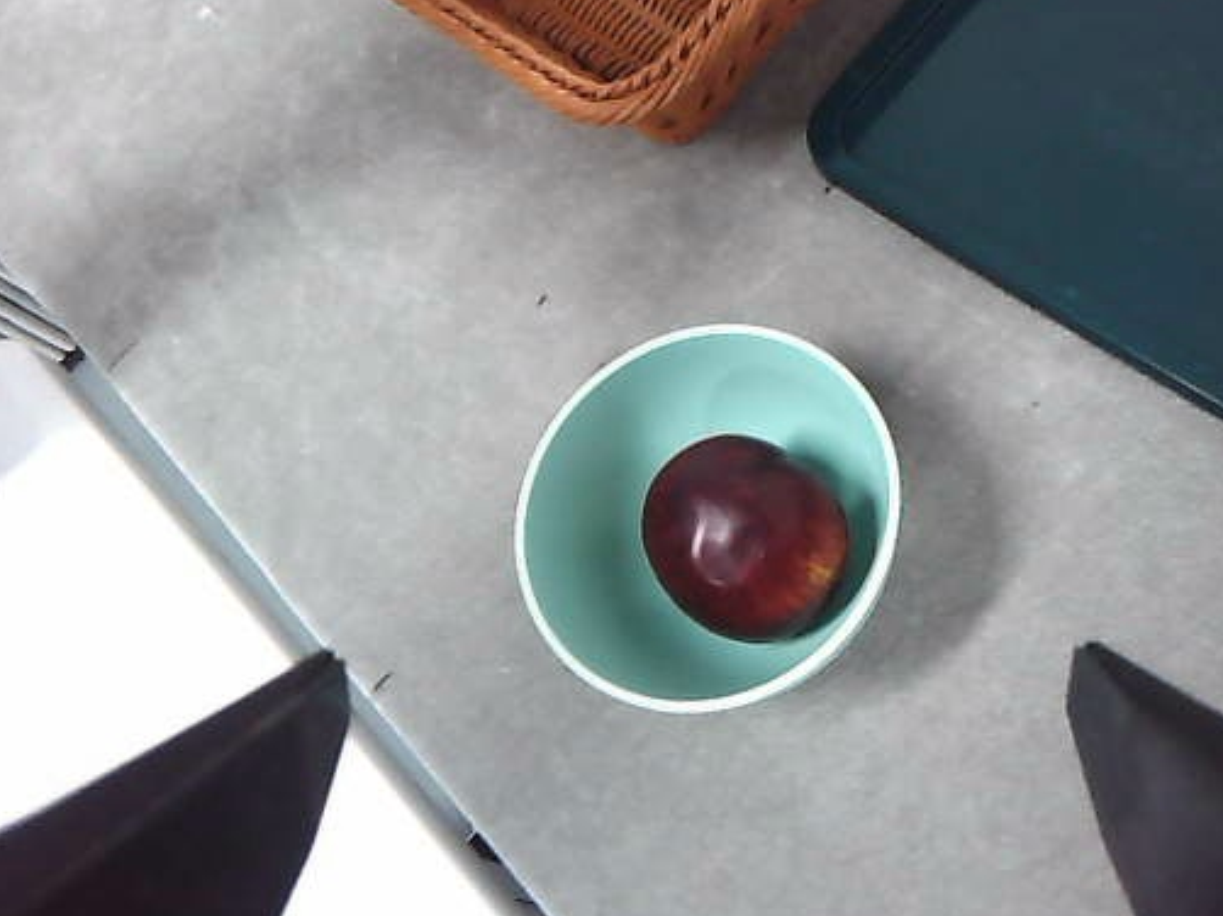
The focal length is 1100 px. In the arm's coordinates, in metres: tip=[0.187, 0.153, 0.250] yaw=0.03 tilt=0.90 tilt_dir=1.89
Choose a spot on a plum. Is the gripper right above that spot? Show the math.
Plum: at (749, 534)
Going straight down, the gripper lands at: (979, 872)
Gap right in the picture ≈ -0.048 m
Gap up in the picture ≈ 0.085 m
Picture right, in the arm's axes = (cos(yaw), sin(yaw)) = (cos(0.03), sin(0.03)) = (1.000, 0.030)
Picture up, in the arm's axes = (-sin(yaw), cos(yaw)) = (-0.030, 1.000)
Move = gap right × picture right + gap up × picture up = -0.048 × (1.000, 0.030) + 0.085 × (-0.030, 1.000) = (-0.051, 0.084) m
New position = tip + move = (0.187, 0.153) + (-0.051, 0.084) = (0.136, 0.237) m
Distance to move = √((-0.051)² + 0.084²) = 0.098 m
Lined up (within 0.02 m)? 0.098 ≥ 0.02, so no
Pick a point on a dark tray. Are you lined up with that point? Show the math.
Dark tray: at (1175, 157)
Going straight down, the gripper lands at: (979, 872)
Gap right in the picture ≈ 0.092 m
Gap up in the picture ≈ 0.224 m
Picture right, in the arm's axes = (cos(yaw), sin(yaw)) = (cos(0.03), sin(0.03)) = (1.000, 0.030)
Picture up, in the arm's axes = (-sin(yaw), cos(yaw)) = (-0.030, 1.000)
Move = gap right × picture right + gap up × picture up = 0.092 × (1.000, 0.030) + 0.224 × (-0.030, 1.000) = (0.085, 0.227) m
New position = tip + move = (0.187, 0.153) + (0.085, 0.227) = (0.272, 0.380) m
Distance to move = √(0.085² + 0.227²) = 0.242 m
Lined up (within 0.02 m)? 0.242 ≥ 0.02, so no
